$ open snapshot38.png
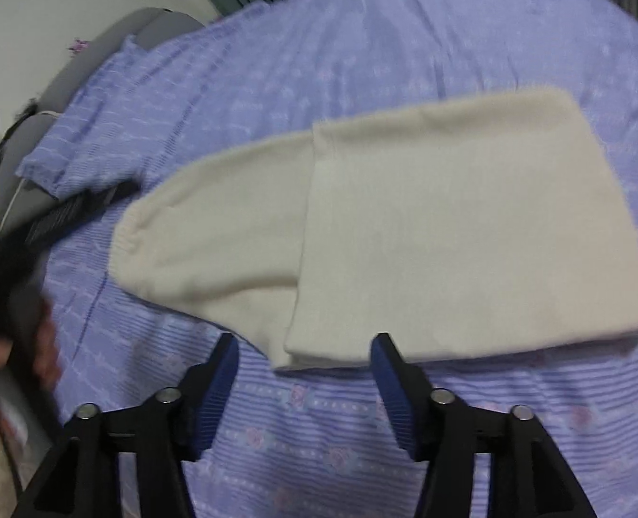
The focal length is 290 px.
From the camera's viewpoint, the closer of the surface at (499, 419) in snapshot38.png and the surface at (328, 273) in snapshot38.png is the surface at (499, 419) in snapshot38.png.
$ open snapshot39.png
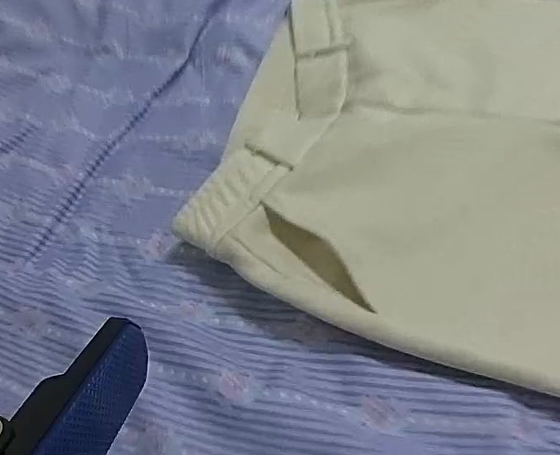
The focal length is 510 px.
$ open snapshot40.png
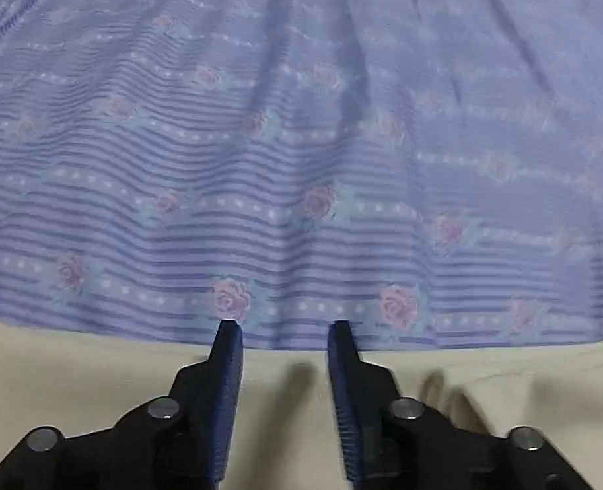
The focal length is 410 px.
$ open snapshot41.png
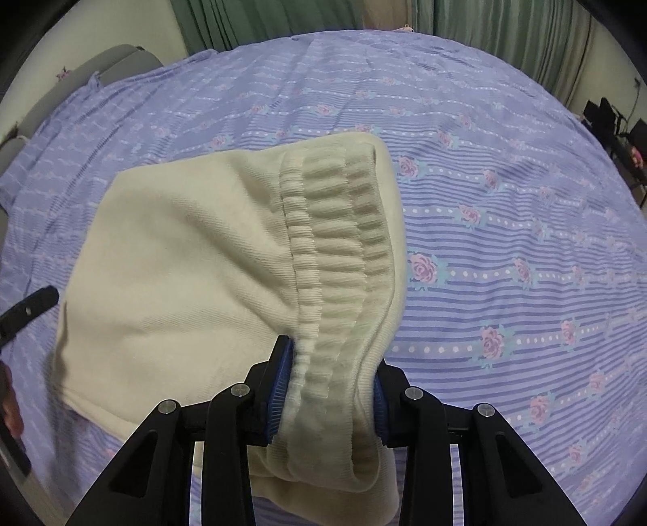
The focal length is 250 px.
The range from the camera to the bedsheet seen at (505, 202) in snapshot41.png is 17.4 cm.
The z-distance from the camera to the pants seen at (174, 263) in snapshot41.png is 14.1 cm.
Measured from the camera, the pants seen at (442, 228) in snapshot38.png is 22.4 cm away.
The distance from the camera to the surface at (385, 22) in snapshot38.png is 39.9 cm.
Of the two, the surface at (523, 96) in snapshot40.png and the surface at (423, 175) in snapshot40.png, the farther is the surface at (523, 96) in snapshot40.png.
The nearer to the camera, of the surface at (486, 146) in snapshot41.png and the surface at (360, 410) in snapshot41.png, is the surface at (360, 410) in snapshot41.png.
